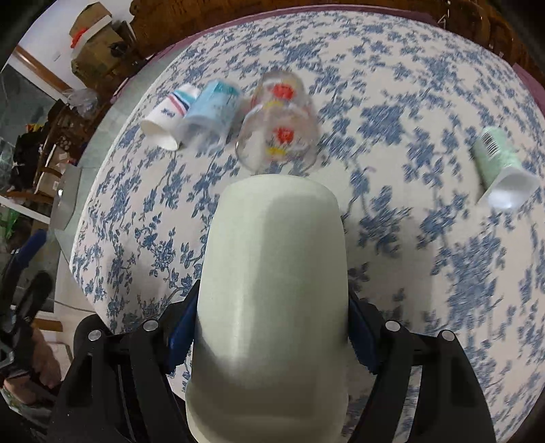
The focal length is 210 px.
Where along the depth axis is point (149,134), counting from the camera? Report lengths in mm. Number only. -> 245
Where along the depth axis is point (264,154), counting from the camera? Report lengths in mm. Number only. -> 204
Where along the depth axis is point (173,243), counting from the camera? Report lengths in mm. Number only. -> 213
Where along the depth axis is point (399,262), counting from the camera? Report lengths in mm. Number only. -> 138
